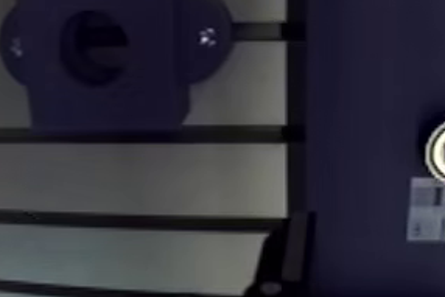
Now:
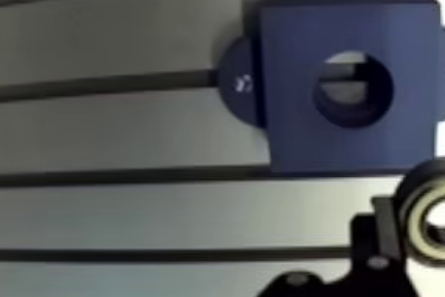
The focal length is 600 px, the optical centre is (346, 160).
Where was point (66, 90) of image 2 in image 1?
out of view
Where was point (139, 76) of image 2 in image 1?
out of view
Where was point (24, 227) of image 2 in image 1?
out of view
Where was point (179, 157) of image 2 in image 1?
out of view
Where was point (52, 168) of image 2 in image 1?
out of view
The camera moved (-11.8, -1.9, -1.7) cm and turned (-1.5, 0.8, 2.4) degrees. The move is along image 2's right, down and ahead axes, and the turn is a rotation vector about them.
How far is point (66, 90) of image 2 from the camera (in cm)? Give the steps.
In image 1: out of view, so can't triangulate
Estimated depth ≈ 27.5 cm
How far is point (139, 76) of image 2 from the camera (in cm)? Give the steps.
In image 1: out of view, so can't triangulate
Estimated depth ≈ 27.6 cm
